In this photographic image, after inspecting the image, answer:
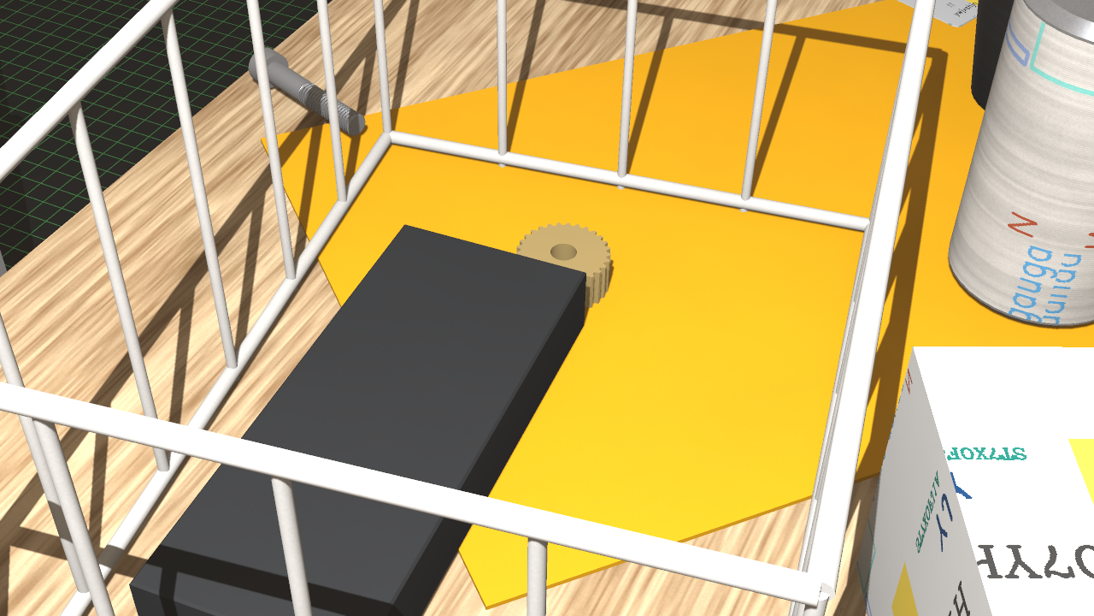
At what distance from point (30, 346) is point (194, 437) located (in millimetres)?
263

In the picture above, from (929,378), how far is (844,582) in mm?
94

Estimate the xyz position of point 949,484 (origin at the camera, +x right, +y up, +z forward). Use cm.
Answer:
(9.7, -4.2, 33.7)

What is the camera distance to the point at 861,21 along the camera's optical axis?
2.206ft

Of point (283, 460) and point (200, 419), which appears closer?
point (283, 460)

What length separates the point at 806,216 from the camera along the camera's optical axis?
551 mm

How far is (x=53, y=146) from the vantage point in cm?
190.6

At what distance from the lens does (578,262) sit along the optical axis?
20.15 inches

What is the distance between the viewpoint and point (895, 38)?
662 mm

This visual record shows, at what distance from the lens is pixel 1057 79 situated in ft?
1.471

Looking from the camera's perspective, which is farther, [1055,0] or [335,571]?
[1055,0]

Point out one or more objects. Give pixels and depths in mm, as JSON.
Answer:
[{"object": "bolt", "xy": [306, 91], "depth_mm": 599}]

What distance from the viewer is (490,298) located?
0.479 metres

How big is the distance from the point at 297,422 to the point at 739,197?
0.212 meters

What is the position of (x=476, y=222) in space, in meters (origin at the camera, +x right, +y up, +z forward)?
(-0.028, 0.034, 0.552)

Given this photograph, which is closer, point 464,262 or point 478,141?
point 464,262

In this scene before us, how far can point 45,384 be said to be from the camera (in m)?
0.484

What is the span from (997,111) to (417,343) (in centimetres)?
21.2
